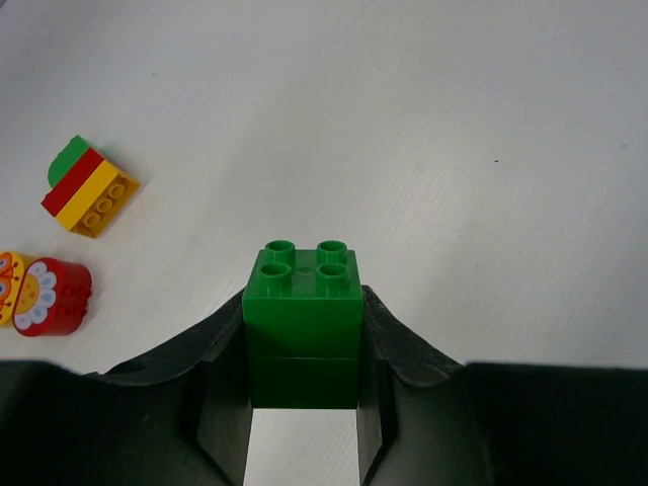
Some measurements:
Prompt: The green lego at pixel (302,302) — depth?
Response: 10.7 cm

Prompt: Depth to pixel (483,254), please.
Response: 29.0 cm

Prompt: How far from the camera would you say pixel (234,409) is?
Response: 9.8 cm

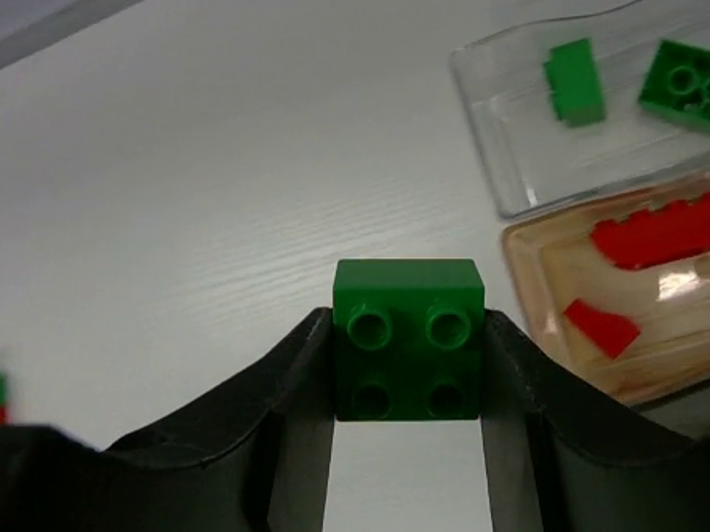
Prompt: Pixel (202,449) — depth?
Response: 7.2 cm

Prompt: Depth to the containers at pixel (629,158), please.
Response: 29.8 cm

Prompt: How far from the camera would you say pixel (493,389) is?
Response: 11.3 cm

